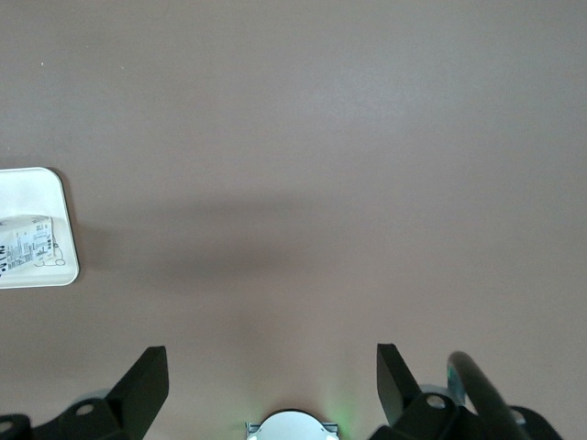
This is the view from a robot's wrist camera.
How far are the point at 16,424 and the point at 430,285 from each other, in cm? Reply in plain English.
Close to 63.5 centimeters.

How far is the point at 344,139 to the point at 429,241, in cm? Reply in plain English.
About 23.3 centimeters apart.

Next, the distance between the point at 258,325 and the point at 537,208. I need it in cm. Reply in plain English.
I'd say 53.7 centimeters.

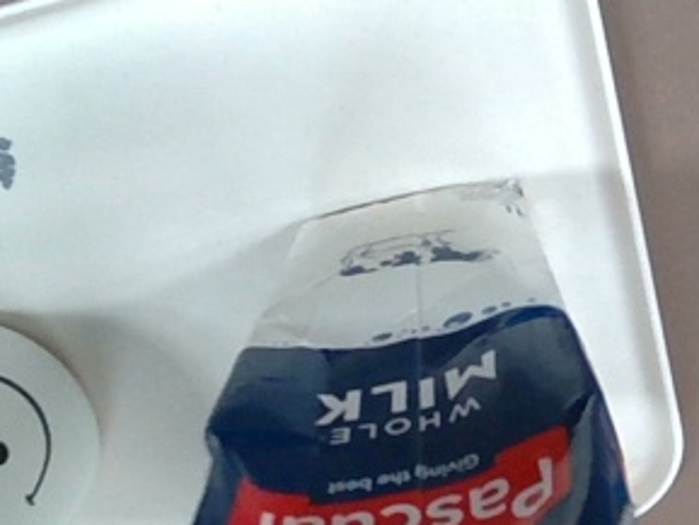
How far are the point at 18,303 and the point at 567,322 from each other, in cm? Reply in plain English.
Close to 21.3 centimeters.

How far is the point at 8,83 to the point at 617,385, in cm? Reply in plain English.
About 21.8 centimeters apart.

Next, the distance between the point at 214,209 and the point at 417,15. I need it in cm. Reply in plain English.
I'd say 9.0 centimeters.

